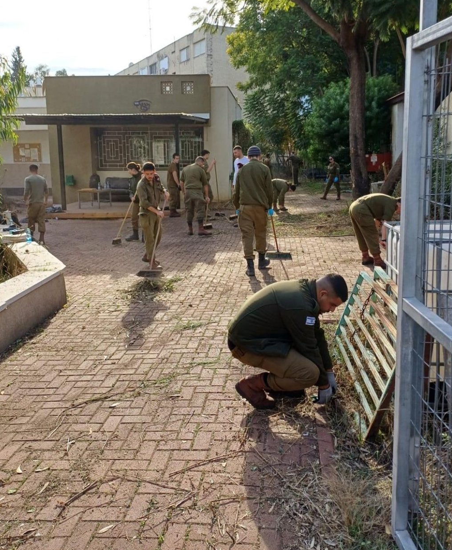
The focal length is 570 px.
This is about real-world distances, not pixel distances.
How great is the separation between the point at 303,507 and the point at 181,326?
3.48 meters

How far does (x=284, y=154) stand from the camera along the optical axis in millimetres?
34589

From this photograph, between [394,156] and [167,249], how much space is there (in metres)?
12.0

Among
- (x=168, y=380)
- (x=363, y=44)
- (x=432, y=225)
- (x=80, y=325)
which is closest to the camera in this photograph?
(x=432, y=225)

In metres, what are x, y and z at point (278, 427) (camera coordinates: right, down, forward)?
(0.39, 1.13, 4.27)

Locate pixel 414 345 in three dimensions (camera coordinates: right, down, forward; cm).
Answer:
(90, 34, 273)

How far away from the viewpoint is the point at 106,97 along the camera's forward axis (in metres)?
19.8

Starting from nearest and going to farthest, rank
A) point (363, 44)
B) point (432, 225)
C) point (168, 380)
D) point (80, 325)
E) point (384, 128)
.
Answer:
1. point (432, 225)
2. point (168, 380)
3. point (80, 325)
4. point (363, 44)
5. point (384, 128)

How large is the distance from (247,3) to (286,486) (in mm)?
18052

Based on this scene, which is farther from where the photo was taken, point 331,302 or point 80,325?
point 80,325

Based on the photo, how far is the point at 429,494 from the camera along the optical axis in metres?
2.86

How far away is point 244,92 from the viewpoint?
3229cm

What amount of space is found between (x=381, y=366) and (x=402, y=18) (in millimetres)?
10573

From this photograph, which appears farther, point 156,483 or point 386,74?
point 386,74

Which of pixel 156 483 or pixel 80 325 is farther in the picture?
pixel 80 325

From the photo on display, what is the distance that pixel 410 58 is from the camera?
8.45 feet

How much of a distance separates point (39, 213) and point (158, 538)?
1036 centimetres

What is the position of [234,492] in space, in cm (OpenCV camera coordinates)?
(5, 133, 353)

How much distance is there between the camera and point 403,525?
9.69ft

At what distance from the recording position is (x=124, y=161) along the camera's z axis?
2066 centimetres

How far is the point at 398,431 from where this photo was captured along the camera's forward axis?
2814mm

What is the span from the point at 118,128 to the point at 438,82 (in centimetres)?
1890

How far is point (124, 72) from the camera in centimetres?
5888
